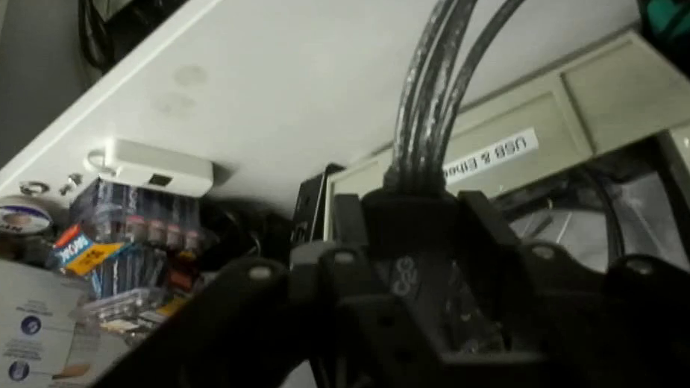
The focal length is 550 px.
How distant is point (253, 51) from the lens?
0.957ft

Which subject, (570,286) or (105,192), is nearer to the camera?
(570,286)

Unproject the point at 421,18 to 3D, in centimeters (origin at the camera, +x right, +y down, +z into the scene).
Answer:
(3.9, -9.1, 28.8)

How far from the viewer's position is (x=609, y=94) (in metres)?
0.284

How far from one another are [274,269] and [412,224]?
62 millimetres

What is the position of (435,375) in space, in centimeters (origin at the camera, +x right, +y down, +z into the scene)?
(1.3, 2.6, 7.9)

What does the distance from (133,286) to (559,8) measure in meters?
0.319

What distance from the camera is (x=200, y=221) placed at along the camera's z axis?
0.408m

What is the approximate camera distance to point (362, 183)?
1.217 feet

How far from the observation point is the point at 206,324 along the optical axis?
0.099 m

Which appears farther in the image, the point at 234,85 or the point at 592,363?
the point at 234,85

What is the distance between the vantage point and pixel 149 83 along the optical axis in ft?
0.984

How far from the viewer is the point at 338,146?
37.8 cm

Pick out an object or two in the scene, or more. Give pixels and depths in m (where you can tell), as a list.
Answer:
- beige plastic bin (637,99): 0.276 m
- black multi-stranded cable (416,146)

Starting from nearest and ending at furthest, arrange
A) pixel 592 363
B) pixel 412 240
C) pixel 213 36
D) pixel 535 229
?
pixel 592 363, pixel 412 240, pixel 213 36, pixel 535 229

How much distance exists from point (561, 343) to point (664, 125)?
217mm

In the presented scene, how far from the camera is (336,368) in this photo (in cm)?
10.4

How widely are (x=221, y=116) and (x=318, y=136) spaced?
0.220 ft
